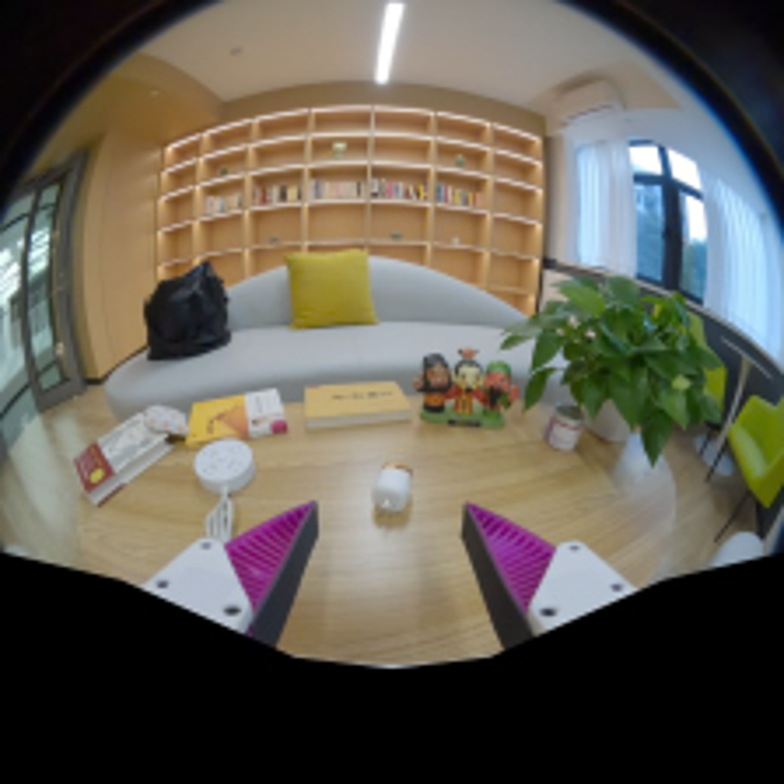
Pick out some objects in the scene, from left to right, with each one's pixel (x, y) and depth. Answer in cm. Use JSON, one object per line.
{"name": "black bag", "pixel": [183, 316], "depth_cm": 88.8}
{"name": "white round power strip", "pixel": [229, 467], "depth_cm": 39.1}
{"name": "yellow book", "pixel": [246, 414], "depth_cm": 54.0}
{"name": "yellow pillow", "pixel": [327, 288], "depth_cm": 129.4}
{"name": "yellow book", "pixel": [355, 404], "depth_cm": 58.2}
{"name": "white bottle", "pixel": [393, 484], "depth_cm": 35.9}
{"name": "gray sofa", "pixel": [421, 309], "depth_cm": 146.6}
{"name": "colorful cartoon figurine", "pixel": [435, 379], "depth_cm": 55.7}
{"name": "colorful cartoon figurine", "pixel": [467, 379], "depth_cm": 55.4}
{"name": "colorful cartoon figurine", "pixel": [498, 383], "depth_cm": 54.8}

